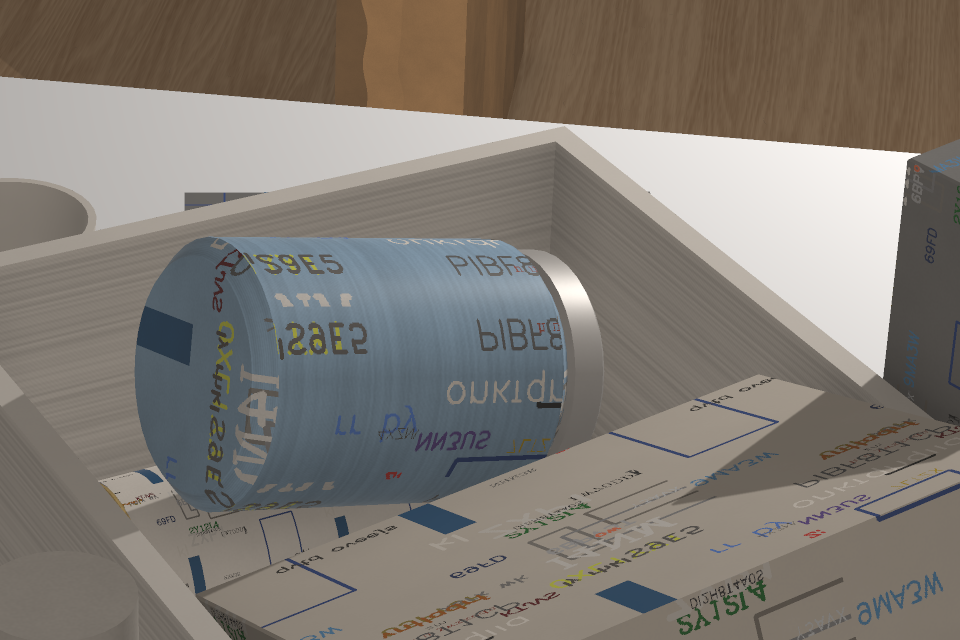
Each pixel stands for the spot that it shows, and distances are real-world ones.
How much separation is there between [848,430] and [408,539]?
0.448 feet

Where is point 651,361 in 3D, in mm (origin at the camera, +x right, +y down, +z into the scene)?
(61, 15, 1203)

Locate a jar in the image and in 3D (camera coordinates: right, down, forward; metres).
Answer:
(360,368), at (-0.037, 0.015, 1.041)

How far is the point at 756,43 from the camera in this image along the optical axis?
10.786ft

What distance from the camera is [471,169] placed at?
121.6cm

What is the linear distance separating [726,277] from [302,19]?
218.5 cm

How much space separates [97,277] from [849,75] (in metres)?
2.144

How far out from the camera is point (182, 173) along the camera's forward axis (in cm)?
145.8

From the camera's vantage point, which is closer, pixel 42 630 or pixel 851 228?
pixel 42 630

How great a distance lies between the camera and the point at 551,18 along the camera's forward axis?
10.895 ft

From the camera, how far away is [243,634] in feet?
3.236

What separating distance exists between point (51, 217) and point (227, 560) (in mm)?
218

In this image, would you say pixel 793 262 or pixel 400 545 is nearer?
pixel 400 545

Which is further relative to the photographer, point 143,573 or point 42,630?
point 143,573

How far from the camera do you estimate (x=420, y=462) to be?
106.5cm

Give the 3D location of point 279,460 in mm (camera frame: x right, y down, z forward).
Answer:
(-61, 43, 1034)

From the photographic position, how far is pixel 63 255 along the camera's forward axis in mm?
1145

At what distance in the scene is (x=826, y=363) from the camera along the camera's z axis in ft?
3.613
